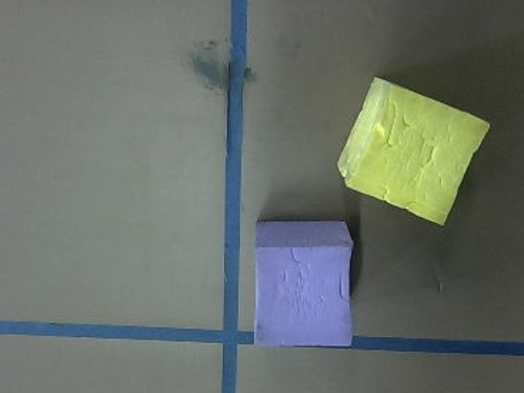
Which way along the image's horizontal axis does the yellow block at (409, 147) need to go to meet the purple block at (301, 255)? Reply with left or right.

left

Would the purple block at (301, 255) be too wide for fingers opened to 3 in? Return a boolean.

False

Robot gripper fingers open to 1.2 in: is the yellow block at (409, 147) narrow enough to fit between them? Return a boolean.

False

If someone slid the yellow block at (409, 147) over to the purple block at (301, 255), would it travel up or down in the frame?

down

